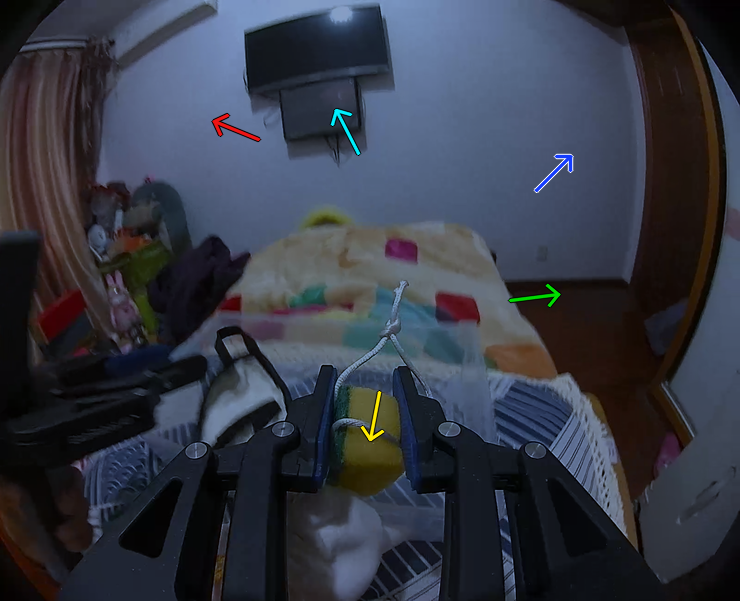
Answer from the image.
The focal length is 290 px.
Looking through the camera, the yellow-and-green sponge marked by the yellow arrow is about 9 centimeters away.
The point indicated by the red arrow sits 122 centimeters from the camera.
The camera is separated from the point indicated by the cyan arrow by 114 centimeters.
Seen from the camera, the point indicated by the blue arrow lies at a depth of 116 centimeters.
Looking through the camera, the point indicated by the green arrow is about 154 centimeters away.
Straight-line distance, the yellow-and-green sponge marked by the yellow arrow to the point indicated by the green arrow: 193 centimeters.
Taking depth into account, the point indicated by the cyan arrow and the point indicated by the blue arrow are 134 centimeters apart.
